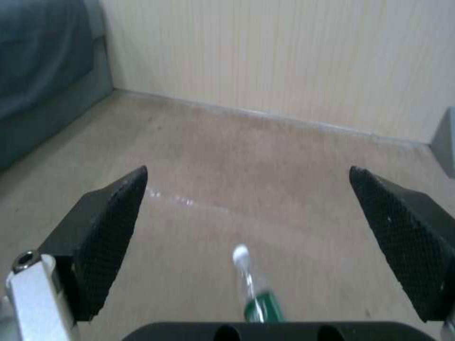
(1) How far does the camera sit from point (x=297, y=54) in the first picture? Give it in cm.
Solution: 77.4 centimetres
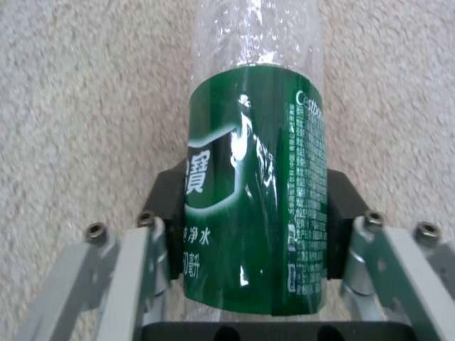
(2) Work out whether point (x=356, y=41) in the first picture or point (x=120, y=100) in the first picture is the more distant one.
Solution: point (x=120, y=100) in the first picture
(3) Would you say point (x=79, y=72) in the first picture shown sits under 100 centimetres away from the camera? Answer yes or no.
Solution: yes
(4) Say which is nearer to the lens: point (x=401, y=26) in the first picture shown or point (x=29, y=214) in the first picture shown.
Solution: point (x=29, y=214) in the first picture shown
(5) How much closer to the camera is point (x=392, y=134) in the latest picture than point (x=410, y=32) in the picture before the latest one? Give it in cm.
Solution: 50.7 centimetres
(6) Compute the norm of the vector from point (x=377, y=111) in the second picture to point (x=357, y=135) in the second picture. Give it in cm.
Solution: 2.4 centimetres
